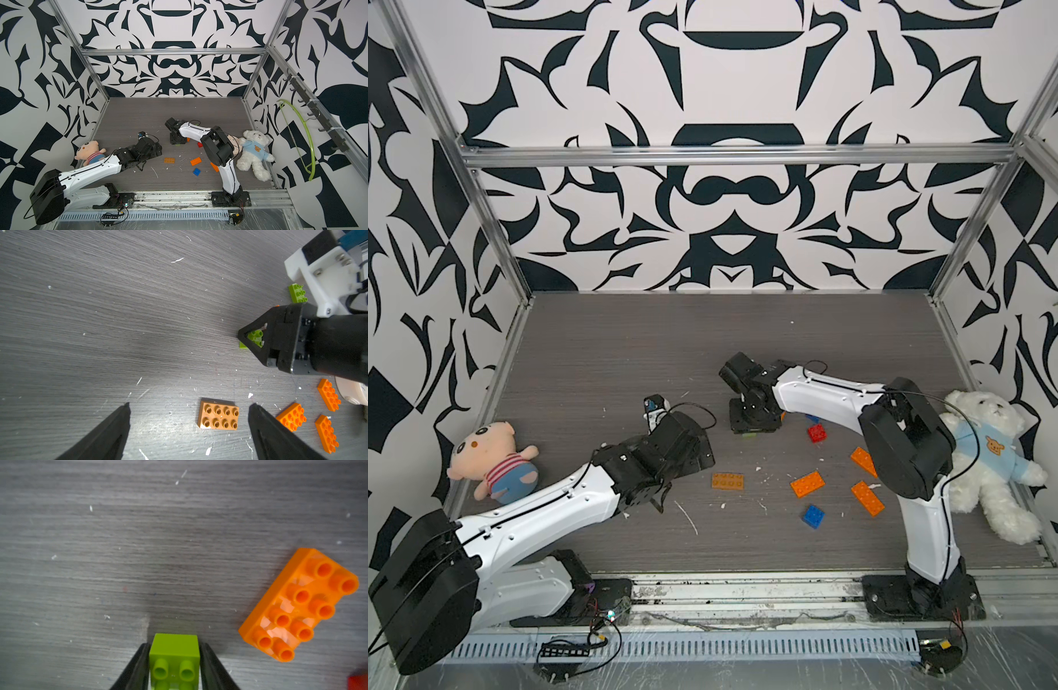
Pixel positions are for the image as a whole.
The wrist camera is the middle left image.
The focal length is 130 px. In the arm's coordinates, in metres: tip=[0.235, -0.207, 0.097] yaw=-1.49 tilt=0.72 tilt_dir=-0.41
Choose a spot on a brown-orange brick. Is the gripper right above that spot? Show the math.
Brown-orange brick: pixel (218, 416)
Spot straight below the gripper: (162, 390)
Gap right in the picture ≈ 0.080 m
Gap up in the picture ≈ -0.039 m
Picture right, in the arm's axes = (cos(yaw), sin(yaw)) = (cos(-1.49), sin(-1.49)) = (0.081, -0.997)
Picture up, in the arm's axes = (-sin(yaw), cos(yaw)) = (0.997, 0.081)
Move = gap right × picture right + gap up × picture up = 0.080 × (0.081, -0.997) + (-0.039) × (0.997, 0.081) = (-0.032, -0.083) m
Target = tip + move = (0.235, -0.207) + (-0.032, -0.083) = (0.203, -0.290) m
Length of the move = √((-0.032)² + (-0.083)²) = 0.089 m
Lined up (within 0.02 m)? 0.089 ≥ 0.02, so no
